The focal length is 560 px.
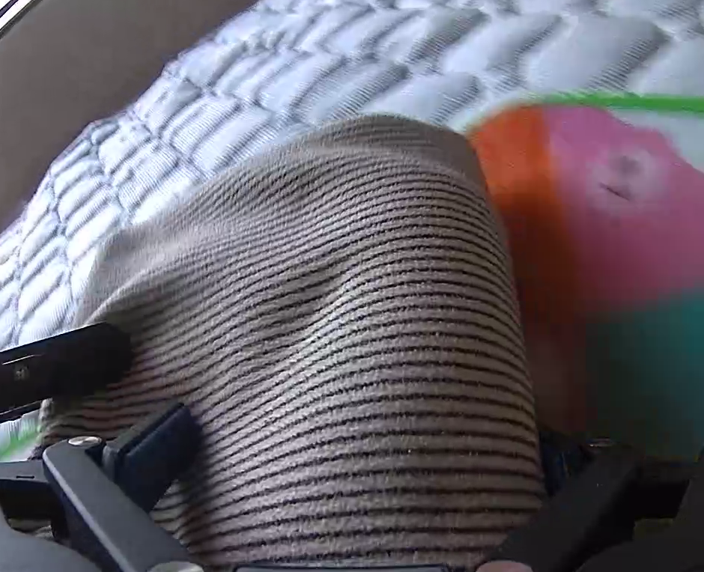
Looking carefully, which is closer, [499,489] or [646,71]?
[499,489]

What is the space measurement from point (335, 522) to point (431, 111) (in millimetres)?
248

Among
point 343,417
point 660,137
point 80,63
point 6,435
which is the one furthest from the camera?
point 80,63

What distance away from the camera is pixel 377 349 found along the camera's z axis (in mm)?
110

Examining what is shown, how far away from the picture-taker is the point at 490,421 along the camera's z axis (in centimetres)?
10.0

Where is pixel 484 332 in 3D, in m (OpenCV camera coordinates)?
(0.027, 0.009, 0.112)

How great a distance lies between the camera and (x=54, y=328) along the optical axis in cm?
37.4

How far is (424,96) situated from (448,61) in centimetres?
3.7

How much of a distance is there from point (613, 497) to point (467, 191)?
89 millimetres

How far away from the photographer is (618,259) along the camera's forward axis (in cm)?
16.6

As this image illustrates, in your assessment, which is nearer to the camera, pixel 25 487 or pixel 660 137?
pixel 25 487

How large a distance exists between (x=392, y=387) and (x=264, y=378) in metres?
0.032

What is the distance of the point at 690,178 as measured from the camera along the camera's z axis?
6.51 inches

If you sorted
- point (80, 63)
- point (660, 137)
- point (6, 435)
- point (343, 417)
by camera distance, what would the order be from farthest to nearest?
point (80, 63), point (6, 435), point (660, 137), point (343, 417)

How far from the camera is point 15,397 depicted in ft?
0.426

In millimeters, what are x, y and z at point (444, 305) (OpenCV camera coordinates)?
(19, 4, 114)

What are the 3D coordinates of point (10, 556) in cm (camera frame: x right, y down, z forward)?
(-4.1, 3.3, 5.3)

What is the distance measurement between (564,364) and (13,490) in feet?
0.481

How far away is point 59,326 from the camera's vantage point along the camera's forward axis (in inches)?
14.62

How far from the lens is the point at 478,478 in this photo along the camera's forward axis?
0.306ft

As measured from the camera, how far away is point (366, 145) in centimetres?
15.5

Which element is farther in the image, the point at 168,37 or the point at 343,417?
the point at 168,37

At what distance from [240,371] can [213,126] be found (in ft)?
1.200
